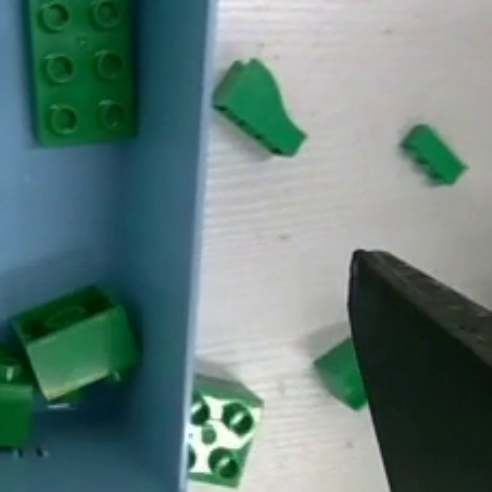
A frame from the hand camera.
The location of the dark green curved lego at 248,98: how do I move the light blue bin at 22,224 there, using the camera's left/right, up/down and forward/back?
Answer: right 2.9 inches, up 1.6 inches and forward 0.1 inches
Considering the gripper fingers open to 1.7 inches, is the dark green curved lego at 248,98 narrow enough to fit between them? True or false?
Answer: true
